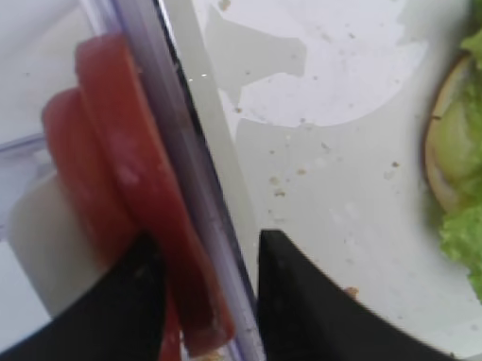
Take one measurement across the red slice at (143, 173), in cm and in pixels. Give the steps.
True size ≈ 8.5 cm
Opposite edges: (92, 39), (211, 350)
Apparent size = √((211 − 92)² + (350 − 39)²) = 333 px
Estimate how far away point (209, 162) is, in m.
0.169
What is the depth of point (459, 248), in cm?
17.3
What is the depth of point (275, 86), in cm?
15.8
